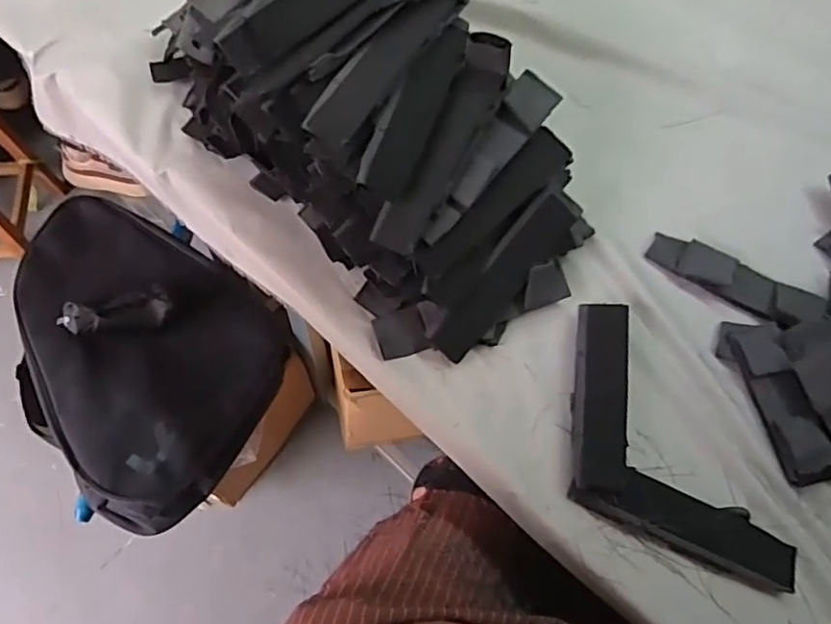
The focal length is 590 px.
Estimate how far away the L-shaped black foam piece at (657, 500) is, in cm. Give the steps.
Opposite edges: (584, 304), (786, 593)
Actual size ≈ 32.5 cm
Size in the image = sqrt((786 - 584)^2 + (593 - 304)^2) = 353 px
Depth = focal length * actual size / size in the image = 590 * 32.5 / 353 = 54.3 cm
